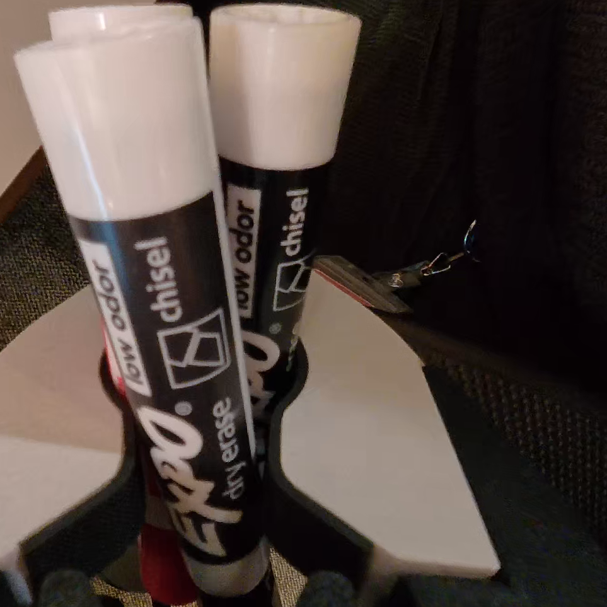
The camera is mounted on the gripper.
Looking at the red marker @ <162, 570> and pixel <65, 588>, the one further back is the red marker @ <162, 570>.
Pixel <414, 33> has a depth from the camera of 9.9 inches.
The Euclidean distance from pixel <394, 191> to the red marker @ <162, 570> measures 8.7 inches.
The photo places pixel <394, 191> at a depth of 10.9 inches.
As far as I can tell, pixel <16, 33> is 5.3 inches from the camera.
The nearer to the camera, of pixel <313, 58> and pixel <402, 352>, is pixel <313, 58>.
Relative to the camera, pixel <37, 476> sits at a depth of 2.6 inches.
